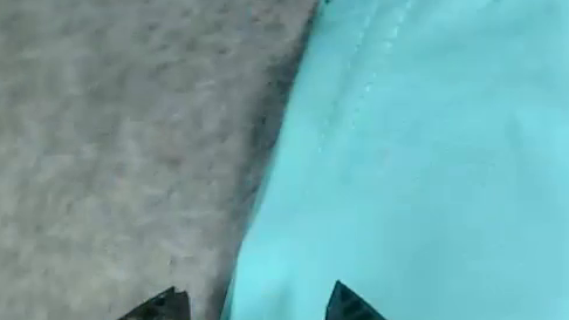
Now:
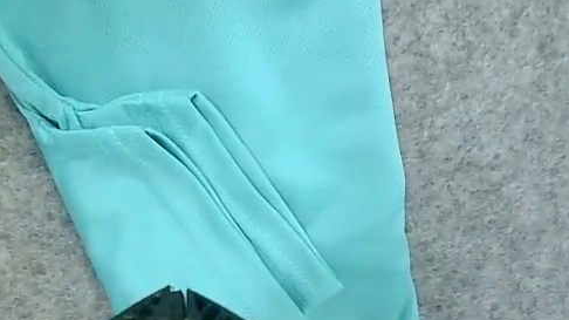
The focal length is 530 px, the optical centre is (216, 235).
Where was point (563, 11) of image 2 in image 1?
out of view
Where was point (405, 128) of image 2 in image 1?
out of view
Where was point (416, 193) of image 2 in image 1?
out of view
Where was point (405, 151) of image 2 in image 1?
out of view
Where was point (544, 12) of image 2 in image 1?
out of view
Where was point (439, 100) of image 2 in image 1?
out of view
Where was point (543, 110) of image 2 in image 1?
out of view
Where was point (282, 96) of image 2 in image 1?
out of view
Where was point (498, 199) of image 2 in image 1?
out of view
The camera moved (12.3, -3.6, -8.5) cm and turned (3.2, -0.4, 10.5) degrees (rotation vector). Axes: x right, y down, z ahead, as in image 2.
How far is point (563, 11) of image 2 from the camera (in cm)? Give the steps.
Match in image 1: out of view, so can't triangulate
Depth ≈ 20.2 cm
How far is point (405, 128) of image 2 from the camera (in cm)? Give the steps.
Match in image 1: out of view, so can't triangulate
Depth ≈ 21.3 cm
